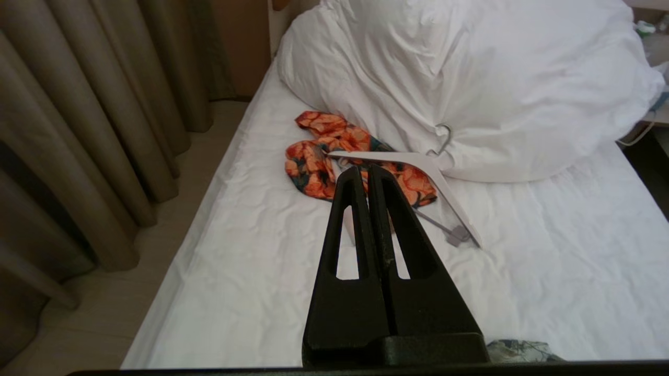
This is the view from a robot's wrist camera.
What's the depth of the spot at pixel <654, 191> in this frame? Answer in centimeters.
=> 148.1 cm
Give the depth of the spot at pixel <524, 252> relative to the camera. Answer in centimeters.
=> 77.7 cm
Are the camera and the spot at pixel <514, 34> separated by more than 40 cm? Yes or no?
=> Yes
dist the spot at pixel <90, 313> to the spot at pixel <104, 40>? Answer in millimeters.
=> 957 mm
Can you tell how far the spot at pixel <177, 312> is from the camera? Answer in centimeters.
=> 63.2 cm
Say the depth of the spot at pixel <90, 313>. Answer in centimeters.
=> 123.0 cm
